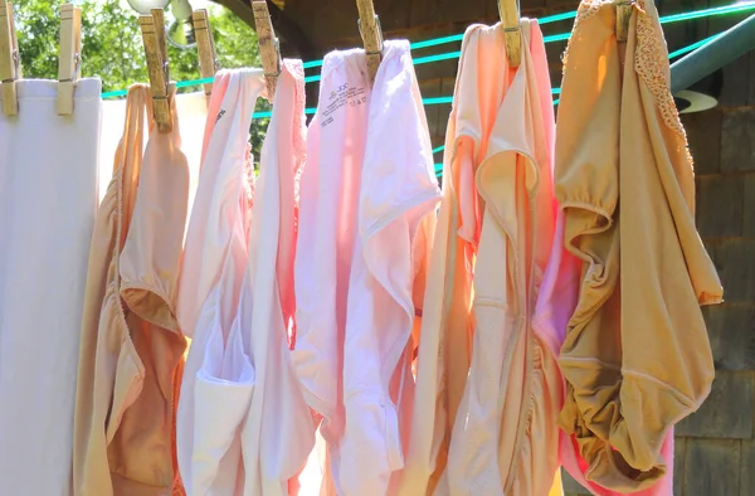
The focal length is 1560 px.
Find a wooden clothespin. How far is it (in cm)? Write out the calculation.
Location: (157, 67)
Opposite edges: (152, 9), (165, 131)
Span in pixels = √((165 − 152)² + (131 − 9)²) = 123 px
Physical span ≈ 7.9 cm
Distance from the camera = focal length × physical span / span in pixels = 1560 × 7.9 / 123 = 100.2 cm
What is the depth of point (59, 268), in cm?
101.3
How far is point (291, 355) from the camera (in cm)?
91.4
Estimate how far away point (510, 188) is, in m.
0.904
